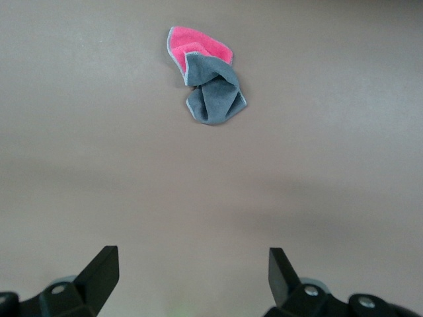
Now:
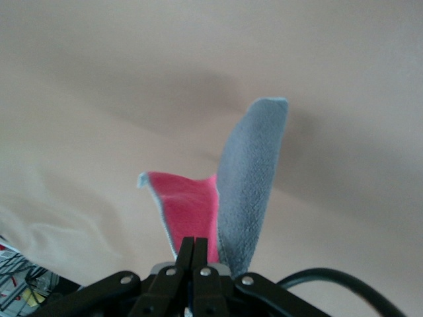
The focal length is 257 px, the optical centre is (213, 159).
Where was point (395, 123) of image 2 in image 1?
[264, 107]
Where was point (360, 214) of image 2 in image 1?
[274, 194]
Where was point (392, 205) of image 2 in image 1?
[295, 176]
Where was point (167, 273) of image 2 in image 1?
on the gripper
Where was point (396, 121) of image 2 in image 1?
[263, 106]
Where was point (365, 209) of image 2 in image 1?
[276, 188]
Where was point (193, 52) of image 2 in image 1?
[90, 93]
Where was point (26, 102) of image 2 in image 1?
out of view
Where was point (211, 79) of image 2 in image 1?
[110, 111]
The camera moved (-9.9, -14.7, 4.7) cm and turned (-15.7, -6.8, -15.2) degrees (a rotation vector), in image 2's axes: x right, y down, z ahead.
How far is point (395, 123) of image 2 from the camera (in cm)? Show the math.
In image 1: (264, 107)
Lens distortion: small
Without the rotation = (264, 107) rotated by (15.7, 6.8, 15.2) degrees = (327, 47)
Parallax in y = 47 − 123 = -76 px
Pixels from centre = 47 − 159 = -112 px
Depth = (focal length × move down − pixels from centre × move ahead) / parallax = (257 × (-14.7) − (-112) × 4.7) / (-76) = (-3777.9 − (-526.4)) / (-76) = -3251.5 / (-76) = 42.8 cm
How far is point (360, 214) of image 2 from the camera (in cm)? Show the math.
In image 1: (274, 194)
Lens distortion: small
Without the rotation = (274, 194) rotated by (15.7, 6.8, 15.2) degrees = (304, 143)
Parallax in y = 143 − 214 = -71 px
Pixels from centre = 143 − 159 = -16 px
Depth = (focal length × move down − pixels from centre × move ahead) / parallax = (257 × (-14.7) − (-16) × 4.7) / (-71) = (-3777.9 − (-75.2)) / (-71) = -3702.7 / (-71) = 52.2 cm
